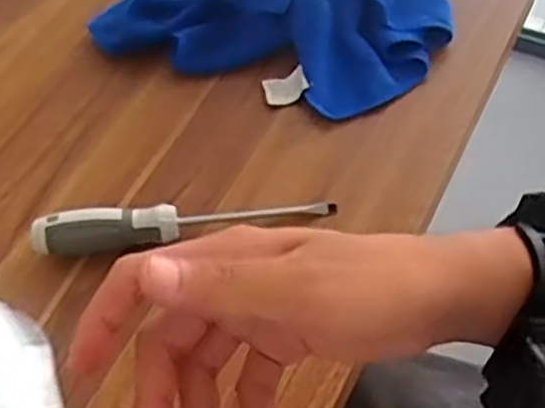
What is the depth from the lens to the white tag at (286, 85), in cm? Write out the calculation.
Edges: (264, 98), (307, 80)
Real size across the line of sight ≈ 3.3 cm
Size in pixels = √((307 - 264)² + (98 - 80)²) = 47 px
Focal length ≈ 770 px
Depth = focal length × real size / size in pixels = 770 × 3.3 / 47 = 54.1 cm
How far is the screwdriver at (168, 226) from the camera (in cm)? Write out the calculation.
Edges: (30, 240), (336, 203)
Real size across the line of sight ≈ 19.2 cm
Size in pixels = √((336 - 30)² + (240 - 203)²) = 308 px
Depth = focal length × real size / size in pixels = 770 × 19.2 / 308 = 48.0 cm
